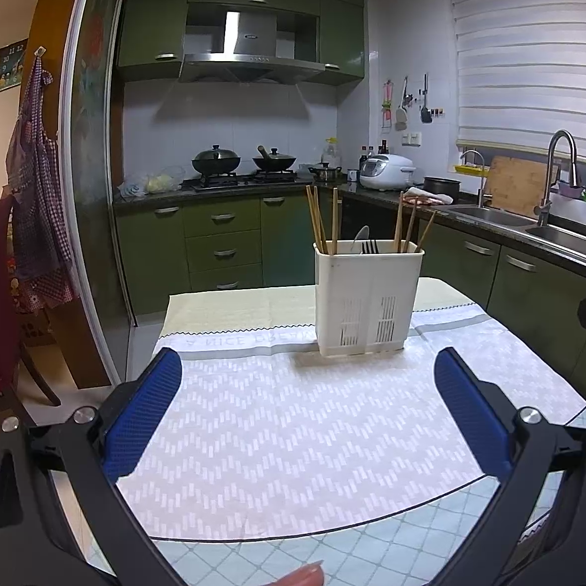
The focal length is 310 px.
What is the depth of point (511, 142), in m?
1.26
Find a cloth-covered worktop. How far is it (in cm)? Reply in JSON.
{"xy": [291, 417], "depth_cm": 32.4}
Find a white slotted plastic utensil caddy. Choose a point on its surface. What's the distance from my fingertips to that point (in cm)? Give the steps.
Where the fingertips would meet: pixel (306, 346), depth ≈ 13.1 cm
White slotted plastic utensil caddy: pixel (368, 300), depth ≈ 40.4 cm
Forward = object depth − fingertip depth = 40.4 − 13.1 = 27.3 cm
Right of the fingertips ≈ 8.2 cm
Down from the fingertips ≈ 1.1 cm
Straight-line distance = √(forward² + right² + down²) = √(27.3² + 8.2² + 1.1²) = 28.5 cm
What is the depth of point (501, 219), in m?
1.12
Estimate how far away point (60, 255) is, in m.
0.89
